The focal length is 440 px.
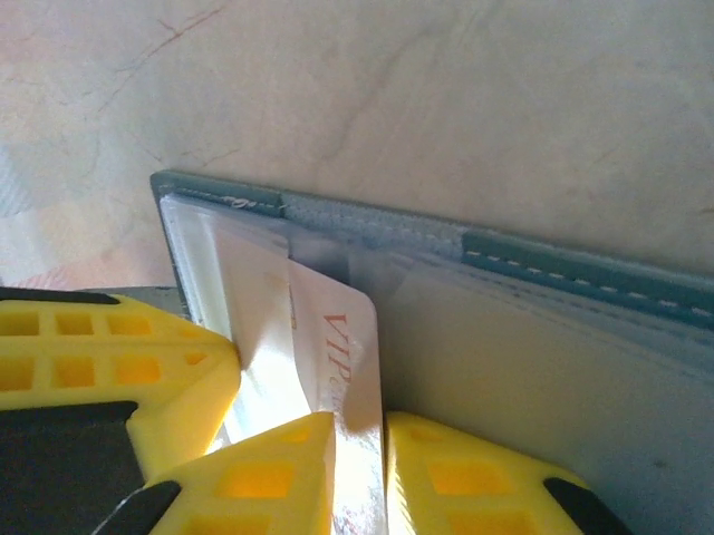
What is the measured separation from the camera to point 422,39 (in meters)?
0.060

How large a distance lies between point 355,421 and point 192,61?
0.283ft

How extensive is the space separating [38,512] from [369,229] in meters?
0.083

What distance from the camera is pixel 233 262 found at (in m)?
0.107

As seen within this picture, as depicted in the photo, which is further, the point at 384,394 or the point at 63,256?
the point at 63,256

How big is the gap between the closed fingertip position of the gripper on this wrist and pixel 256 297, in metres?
0.040

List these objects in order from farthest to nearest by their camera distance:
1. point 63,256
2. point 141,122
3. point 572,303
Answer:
point 63,256 → point 141,122 → point 572,303

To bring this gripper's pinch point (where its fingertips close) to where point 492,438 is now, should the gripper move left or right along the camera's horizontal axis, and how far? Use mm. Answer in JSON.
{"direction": "right", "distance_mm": 23}

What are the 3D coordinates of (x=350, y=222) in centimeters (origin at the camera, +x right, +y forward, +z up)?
(0.0, 8.1, 0.9)

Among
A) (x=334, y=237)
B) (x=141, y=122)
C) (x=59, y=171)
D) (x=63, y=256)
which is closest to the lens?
(x=334, y=237)

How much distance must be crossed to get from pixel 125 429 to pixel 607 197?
0.304 feet

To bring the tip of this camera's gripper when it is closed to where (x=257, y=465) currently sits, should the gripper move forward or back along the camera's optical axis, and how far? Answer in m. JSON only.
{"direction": "back", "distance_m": 0.022}

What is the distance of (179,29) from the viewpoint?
0.096 m

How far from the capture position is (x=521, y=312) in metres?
0.064

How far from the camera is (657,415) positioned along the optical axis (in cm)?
5.6

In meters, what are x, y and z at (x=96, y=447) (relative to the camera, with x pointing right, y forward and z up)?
(-0.050, 0.085, -0.035)

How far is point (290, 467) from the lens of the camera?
0.069 m

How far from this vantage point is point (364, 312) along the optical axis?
0.079 meters

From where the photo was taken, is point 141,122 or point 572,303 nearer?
point 572,303

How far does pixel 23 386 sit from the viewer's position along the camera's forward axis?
0.292 feet

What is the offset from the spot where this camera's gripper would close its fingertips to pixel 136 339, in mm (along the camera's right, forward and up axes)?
(-55, 16, 18)

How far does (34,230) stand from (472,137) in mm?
315

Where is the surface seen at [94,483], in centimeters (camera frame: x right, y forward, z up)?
(-5.2, 8.8, -4.3)

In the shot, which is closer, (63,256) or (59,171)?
(59,171)

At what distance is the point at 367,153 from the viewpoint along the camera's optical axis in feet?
0.244

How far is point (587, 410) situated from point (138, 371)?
9.4 cm
